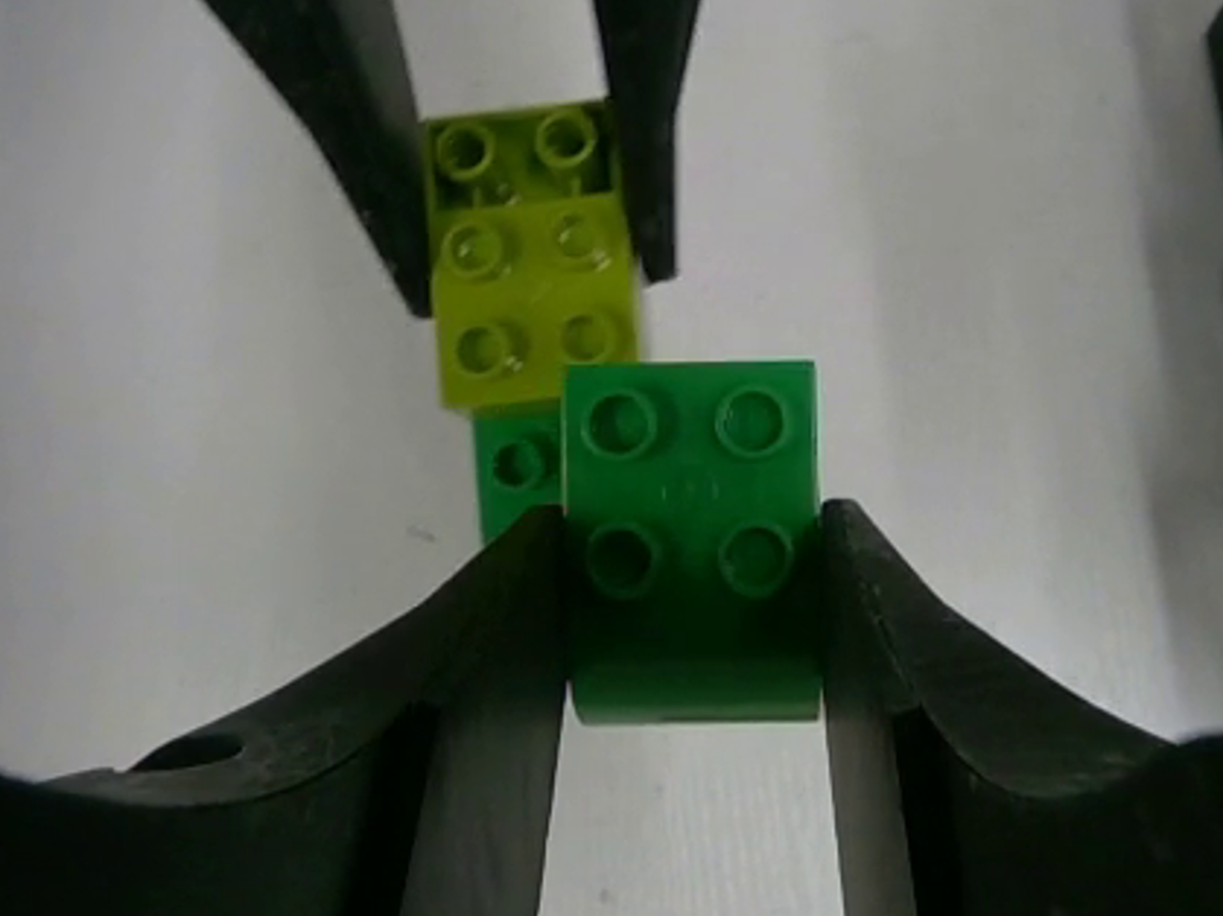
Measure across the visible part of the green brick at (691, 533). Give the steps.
True size ~ 4.4 cm
Endpoints: (688, 367), (695, 719)
Size in the image = sqrt((695 - 688)**2 + (719 - 367)**2) = 352 px
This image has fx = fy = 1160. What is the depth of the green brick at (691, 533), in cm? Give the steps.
Depth = focal length * true size / size in the image = 1160 * 4.4 / 352 = 14.5 cm
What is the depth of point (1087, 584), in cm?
37.0
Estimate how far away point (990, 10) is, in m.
0.421
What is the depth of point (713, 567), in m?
0.139
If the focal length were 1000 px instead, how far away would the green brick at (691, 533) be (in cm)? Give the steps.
Depth = focal length * true size / size in the image = 1000 * 4.4 / 352 = 12.5 cm
